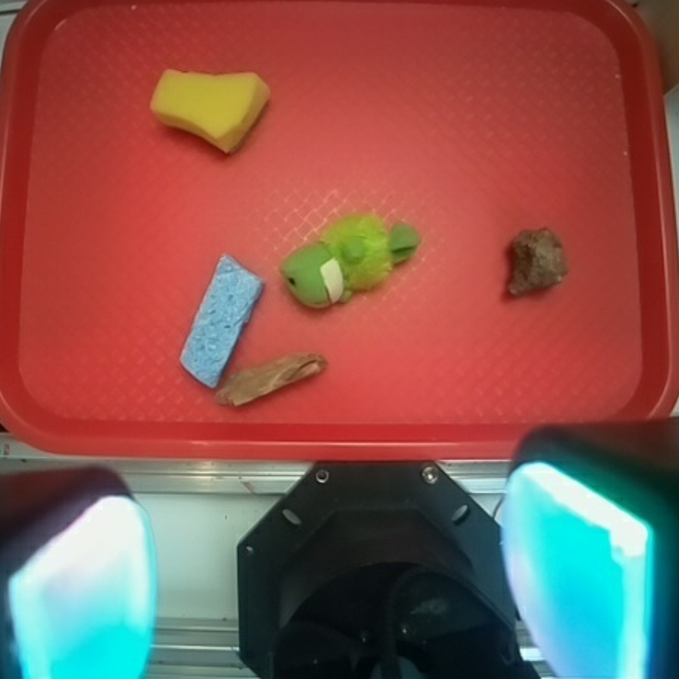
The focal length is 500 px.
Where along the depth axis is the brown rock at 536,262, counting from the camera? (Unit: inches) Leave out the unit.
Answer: 10.7
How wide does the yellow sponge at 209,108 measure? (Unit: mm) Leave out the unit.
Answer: 36
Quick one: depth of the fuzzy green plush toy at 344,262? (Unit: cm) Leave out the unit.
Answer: 25.7
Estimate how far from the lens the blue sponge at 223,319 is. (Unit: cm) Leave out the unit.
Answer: 26.7
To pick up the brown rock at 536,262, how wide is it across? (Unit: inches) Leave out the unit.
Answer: 1.2
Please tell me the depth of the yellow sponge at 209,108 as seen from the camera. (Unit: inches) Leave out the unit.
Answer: 10.5
